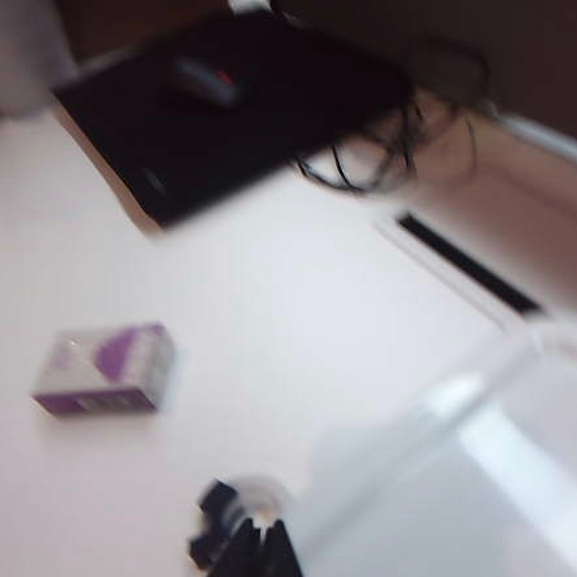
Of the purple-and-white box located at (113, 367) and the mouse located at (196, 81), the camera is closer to the purple-and-white box.
